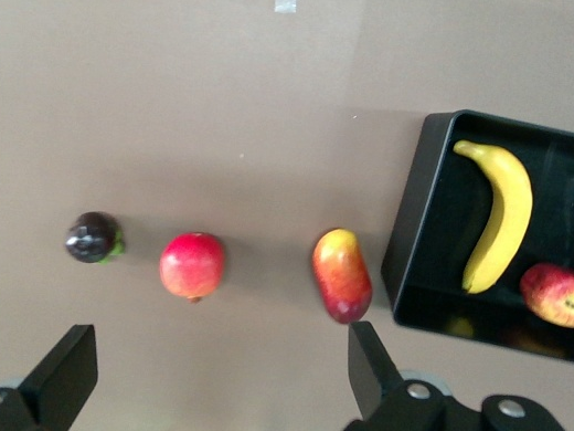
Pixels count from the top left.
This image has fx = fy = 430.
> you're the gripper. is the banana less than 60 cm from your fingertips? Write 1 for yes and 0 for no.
1
